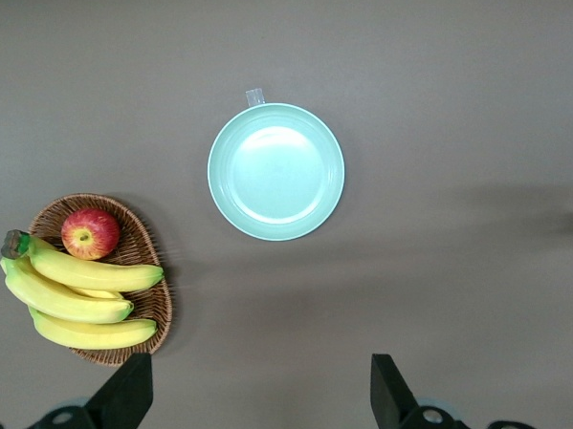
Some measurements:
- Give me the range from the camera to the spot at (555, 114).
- About 52.8 cm
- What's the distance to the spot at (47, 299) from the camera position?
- About 51.1 cm
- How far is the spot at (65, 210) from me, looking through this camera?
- About 56.0 cm
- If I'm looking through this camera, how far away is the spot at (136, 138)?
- About 56.6 cm
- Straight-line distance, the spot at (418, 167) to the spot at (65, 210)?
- About 53.5 cm
